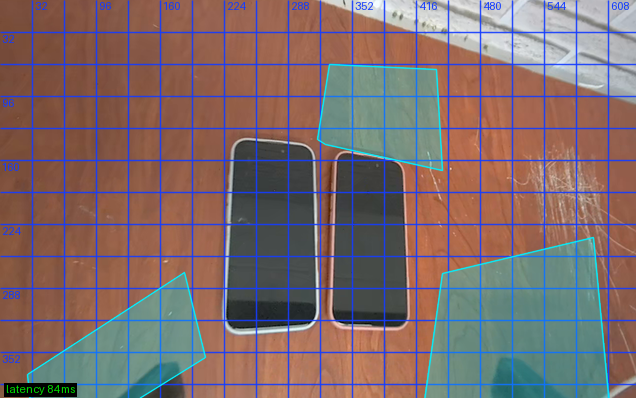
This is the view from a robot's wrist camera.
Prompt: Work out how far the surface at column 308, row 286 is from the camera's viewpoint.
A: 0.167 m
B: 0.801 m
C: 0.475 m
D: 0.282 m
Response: D: 0.282 m

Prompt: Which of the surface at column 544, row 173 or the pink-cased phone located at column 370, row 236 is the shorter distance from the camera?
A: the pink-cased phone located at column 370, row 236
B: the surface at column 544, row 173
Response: A: the pink-cased phone located at column 370, row 236

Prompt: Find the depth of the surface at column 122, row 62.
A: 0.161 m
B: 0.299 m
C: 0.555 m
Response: B: 0.299 m

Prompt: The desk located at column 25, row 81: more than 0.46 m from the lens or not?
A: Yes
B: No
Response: B: No

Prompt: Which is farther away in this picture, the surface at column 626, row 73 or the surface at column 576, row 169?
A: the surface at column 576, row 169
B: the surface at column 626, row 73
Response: B: the surface at column 626, row 73

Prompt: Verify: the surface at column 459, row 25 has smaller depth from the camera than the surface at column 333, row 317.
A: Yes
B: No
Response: B: No

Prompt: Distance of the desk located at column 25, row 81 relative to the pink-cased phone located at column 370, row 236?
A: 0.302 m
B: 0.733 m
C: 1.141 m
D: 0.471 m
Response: A: 0.302 m

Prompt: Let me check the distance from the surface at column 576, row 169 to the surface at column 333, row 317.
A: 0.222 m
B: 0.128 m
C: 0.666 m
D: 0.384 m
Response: D: 0.384 m

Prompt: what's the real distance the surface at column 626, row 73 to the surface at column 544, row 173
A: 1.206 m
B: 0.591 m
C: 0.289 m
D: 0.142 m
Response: C: 0.289 m

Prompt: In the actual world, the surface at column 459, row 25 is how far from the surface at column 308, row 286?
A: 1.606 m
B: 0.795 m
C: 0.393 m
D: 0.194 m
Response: C: 0.393 m

